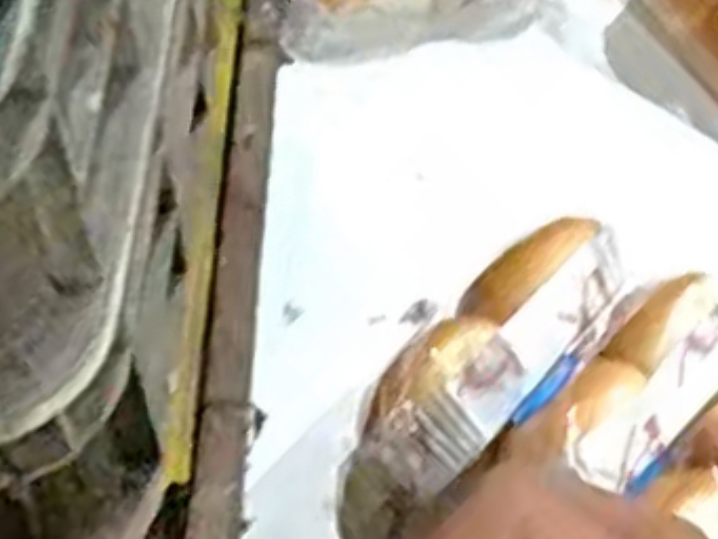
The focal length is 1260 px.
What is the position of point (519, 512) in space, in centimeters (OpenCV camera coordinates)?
(2.7, 4.1, 21.3)

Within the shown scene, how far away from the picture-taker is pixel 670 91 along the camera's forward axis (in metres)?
0.653

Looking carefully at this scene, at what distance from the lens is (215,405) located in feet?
1.836

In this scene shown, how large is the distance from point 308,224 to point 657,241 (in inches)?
6.67

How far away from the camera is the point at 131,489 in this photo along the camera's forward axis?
0.545m

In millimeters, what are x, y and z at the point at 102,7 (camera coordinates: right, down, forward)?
(-87, -89, 435)

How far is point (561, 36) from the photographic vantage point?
0.689 meters

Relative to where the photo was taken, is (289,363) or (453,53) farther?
(453,53)

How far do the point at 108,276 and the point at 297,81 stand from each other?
255mm

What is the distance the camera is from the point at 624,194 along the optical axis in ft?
2.043

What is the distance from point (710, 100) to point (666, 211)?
0.234 ft

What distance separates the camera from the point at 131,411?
0.557 metres

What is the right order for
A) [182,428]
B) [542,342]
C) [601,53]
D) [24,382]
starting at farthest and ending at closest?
[601,53]
[182,428]
[542,342]
[24,382]

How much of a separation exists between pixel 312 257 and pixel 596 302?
149mm

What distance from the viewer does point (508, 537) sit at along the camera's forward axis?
212 millimetres

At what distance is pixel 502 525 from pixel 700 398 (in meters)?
0.302

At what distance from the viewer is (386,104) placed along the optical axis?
0.657m

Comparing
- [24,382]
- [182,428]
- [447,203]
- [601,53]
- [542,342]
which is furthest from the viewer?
[601,53]

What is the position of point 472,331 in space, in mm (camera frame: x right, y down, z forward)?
(45, 24, 498)

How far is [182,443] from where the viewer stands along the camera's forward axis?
21.69 inches

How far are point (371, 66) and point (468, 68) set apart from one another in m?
0.052

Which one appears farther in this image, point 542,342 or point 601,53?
point 601,53

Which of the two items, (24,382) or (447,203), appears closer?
(24,382)
